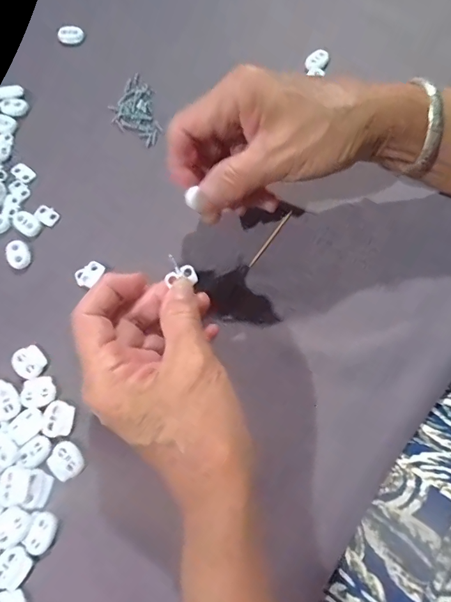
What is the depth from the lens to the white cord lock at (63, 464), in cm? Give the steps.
Edges: (54, 446), (76, 476)
True size across the line of sight ≈ 2.3 cm
Size in the image = sqrt((76 - 54)^2 + (476 - 446)^2) = 37 px
Focal length ≈ 410 px
Depth = focal length * true size / size in the image = 410 * 2.3 / 37 = 25.5 cm
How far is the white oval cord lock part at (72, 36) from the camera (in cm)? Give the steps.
Edges: (57, 36), (85, 36)
True size across the line of sight ≈ 2.5 cm
Size in the image = 85 - 57 = 28 px
Depth = focal length * true size / size in the image = 410 * 2.5 / 28 = 36.6 cm
